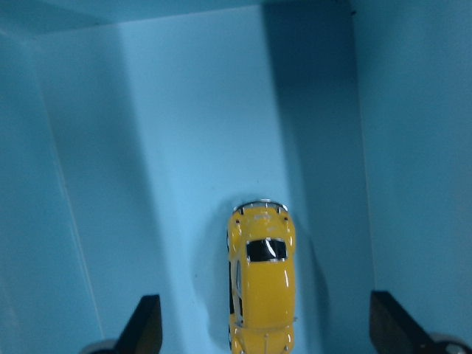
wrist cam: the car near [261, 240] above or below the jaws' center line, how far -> up by 0.008 metres
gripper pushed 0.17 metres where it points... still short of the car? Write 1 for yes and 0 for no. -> 0
